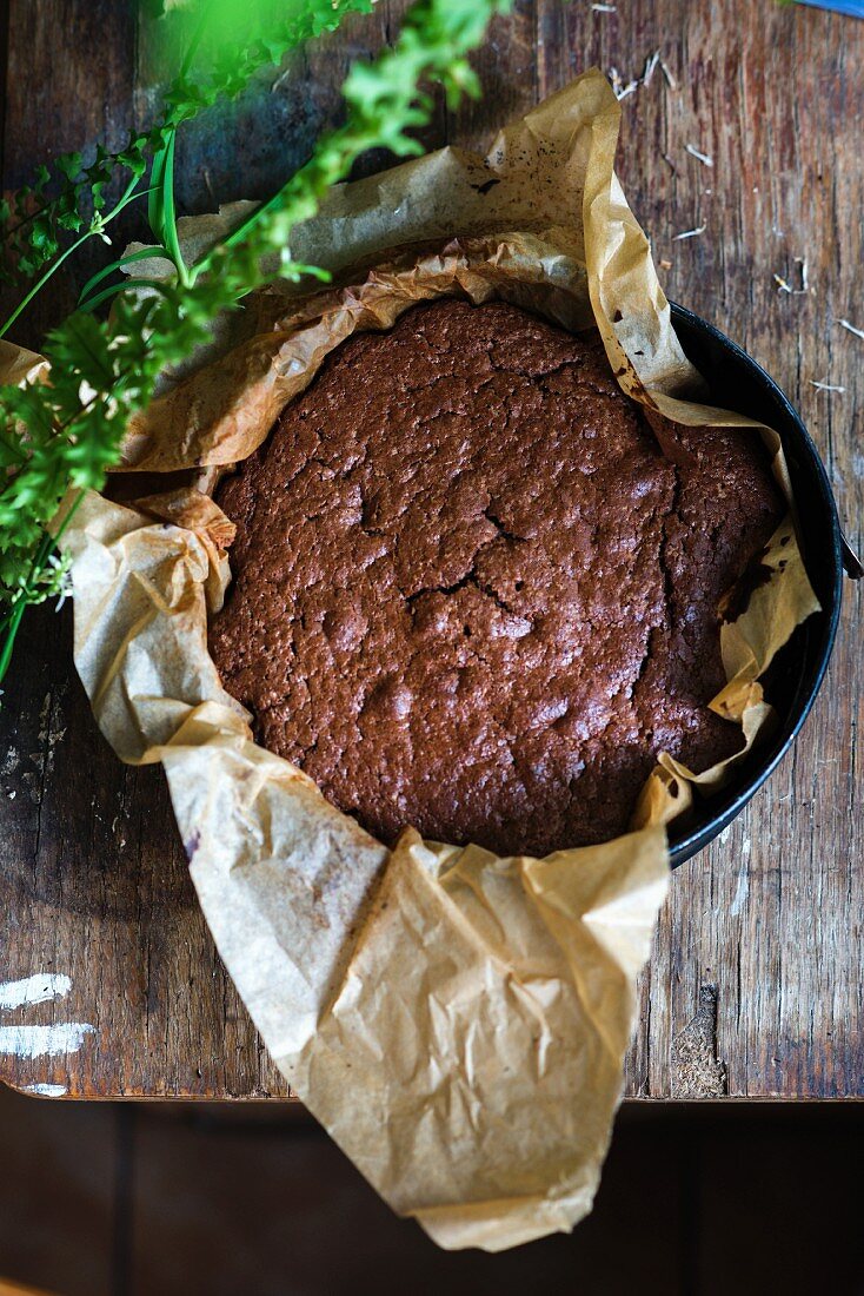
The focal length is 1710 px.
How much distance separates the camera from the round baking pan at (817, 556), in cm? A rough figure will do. around 66 cm
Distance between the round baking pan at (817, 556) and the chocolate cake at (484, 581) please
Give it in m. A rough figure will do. around 0.13 m
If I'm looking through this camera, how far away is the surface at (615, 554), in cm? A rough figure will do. around 66 cm
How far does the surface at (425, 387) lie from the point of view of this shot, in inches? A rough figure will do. around 27 in
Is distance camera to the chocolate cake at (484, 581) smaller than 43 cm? no
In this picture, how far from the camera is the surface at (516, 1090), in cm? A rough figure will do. around 60 cm
